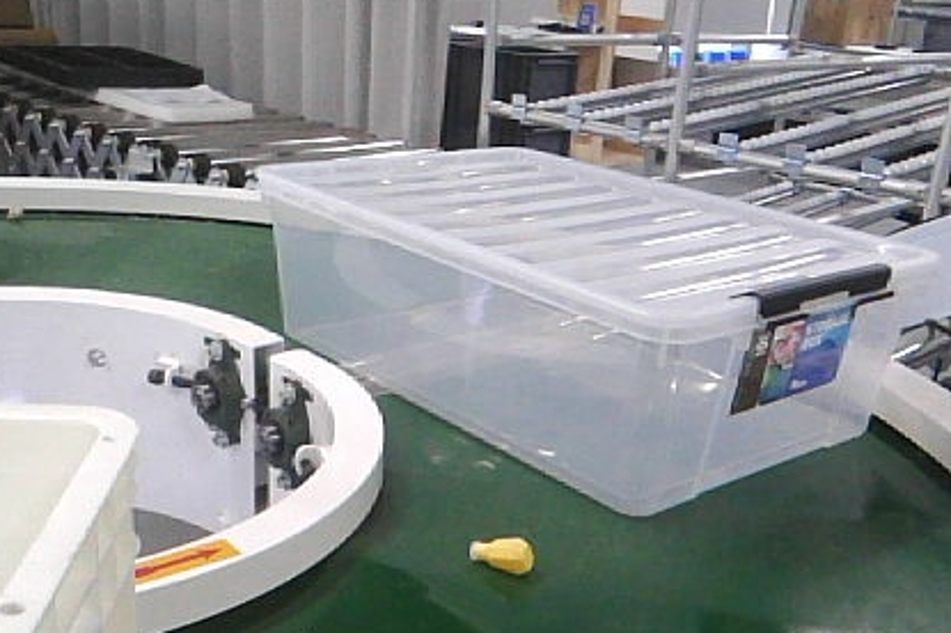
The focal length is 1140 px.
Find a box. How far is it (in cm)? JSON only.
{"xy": [592, 315], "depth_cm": 83.2}
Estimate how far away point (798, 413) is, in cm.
97.0
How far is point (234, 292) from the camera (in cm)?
135.3
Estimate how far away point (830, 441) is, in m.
1.029
